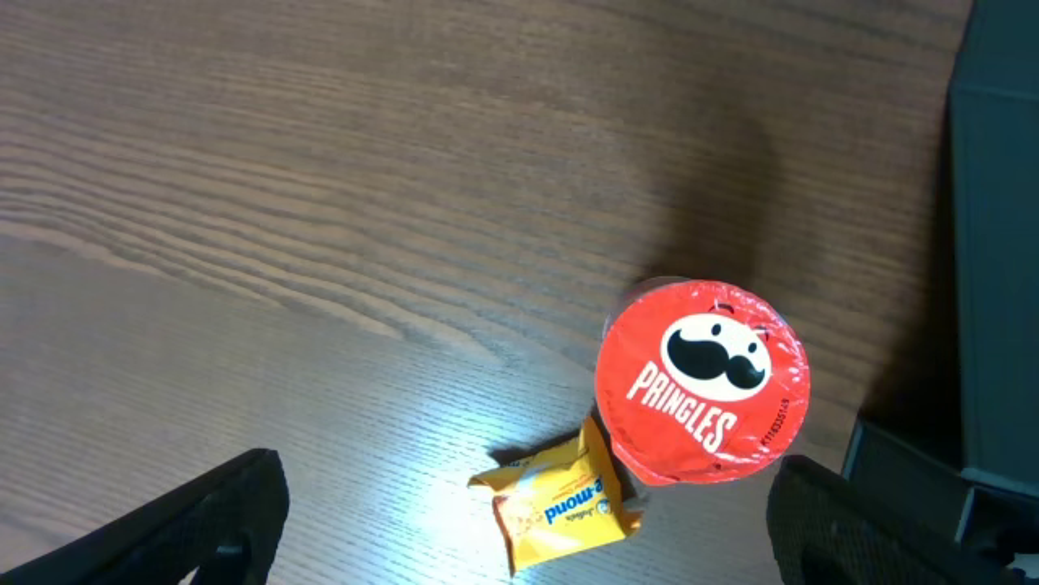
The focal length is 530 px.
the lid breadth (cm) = 7.0
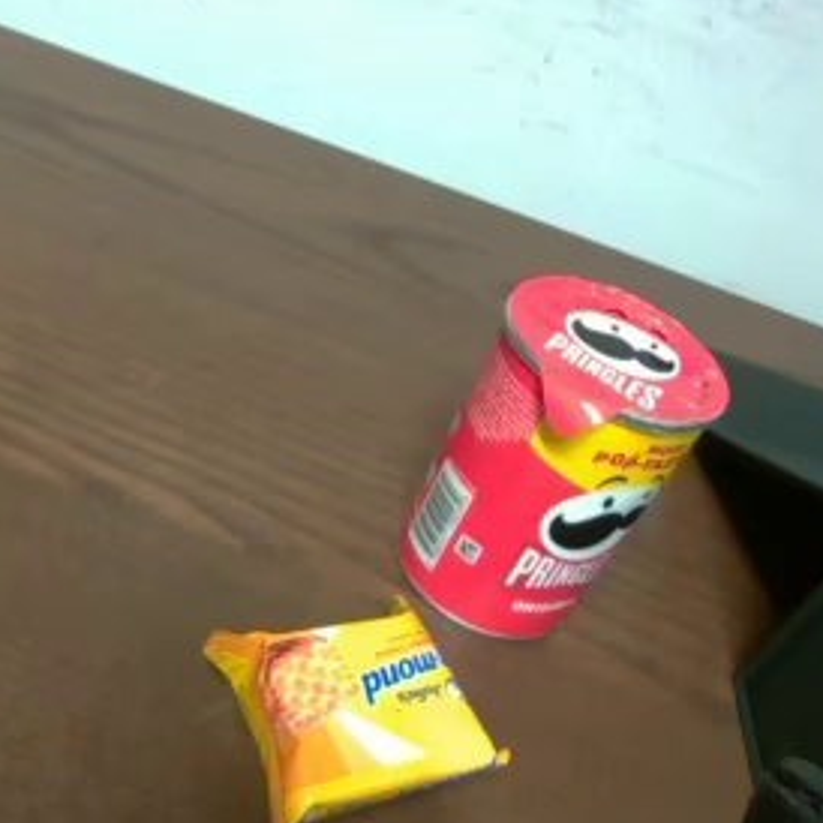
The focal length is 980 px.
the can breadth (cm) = 6.2
